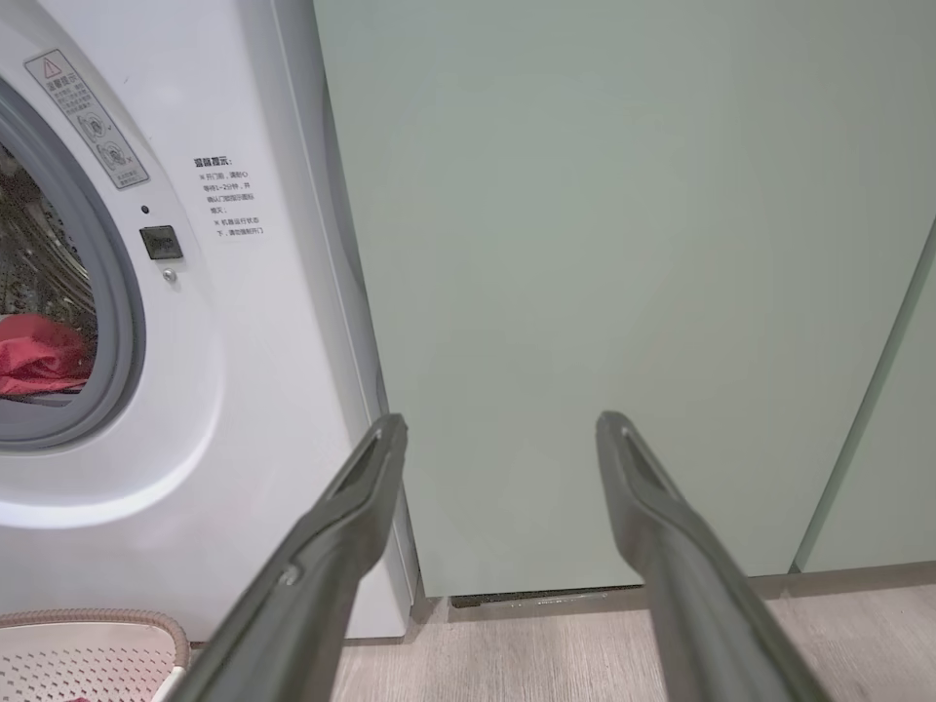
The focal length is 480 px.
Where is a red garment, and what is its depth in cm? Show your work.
Position in the image: (23, 352)
Edge pixels: (21, 314), (30, 393)
Span in the image = √((30 − 21)² + (393 − 314)²) = 80 px
Real span ≈ 8.0 cm
Depth = focal length × real span / span in the image = 480 × 8.0 / 80 = 48.0 cm
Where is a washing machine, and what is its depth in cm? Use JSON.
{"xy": [110, 196], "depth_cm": 31.5}
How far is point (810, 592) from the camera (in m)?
0.631
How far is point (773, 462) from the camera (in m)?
0.463
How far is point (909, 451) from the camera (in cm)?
46.3
